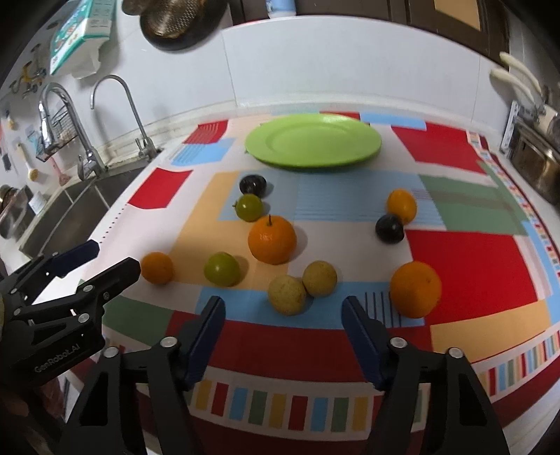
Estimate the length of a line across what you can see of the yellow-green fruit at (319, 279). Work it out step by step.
Real size ≈ 2.6 cm
Edge pixels: (311, 263), (328, 295)
Size in the image = sqrt((328 - 311)^2 + (295 - 263)^2) = 36 px
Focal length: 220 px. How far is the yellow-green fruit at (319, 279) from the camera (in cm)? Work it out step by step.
Depth = focal length * real size / size in the image = 220 * 2.6 / 36 = 15.9 cm
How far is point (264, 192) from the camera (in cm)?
24.9
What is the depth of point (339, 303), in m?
0.152
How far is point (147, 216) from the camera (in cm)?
25.4
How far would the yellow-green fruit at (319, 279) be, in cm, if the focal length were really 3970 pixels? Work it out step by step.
Depth = focal length * real size / size in the image = 3970 * 2.6 / 36 = 286.7 cm
